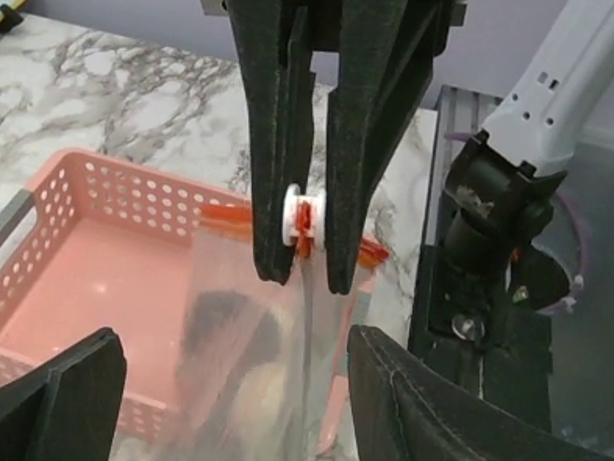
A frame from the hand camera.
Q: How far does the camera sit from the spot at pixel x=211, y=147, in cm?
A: The camera is separated from the spot at pixel x=211, y=147 by 68.9 cm.
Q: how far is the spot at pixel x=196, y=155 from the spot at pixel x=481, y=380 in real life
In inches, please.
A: In the real scene, the spot at pixel x=481, y=380 and the spot at pixel x=196, y=155 are separated by 14.8 in, point to point.
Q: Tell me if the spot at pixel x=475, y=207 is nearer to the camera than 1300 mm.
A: Yes
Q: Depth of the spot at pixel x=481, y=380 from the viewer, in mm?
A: The range from the camera to the spot at pixel x=481, y=380 is 530 mm.
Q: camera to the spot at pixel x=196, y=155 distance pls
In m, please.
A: The distance between the lens and the spot at pixel x=196, y=155 is 0.677 m.
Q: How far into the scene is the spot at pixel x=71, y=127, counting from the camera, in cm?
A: The depth of the spot at pixel x=71, y=127 is 67.8 cm.
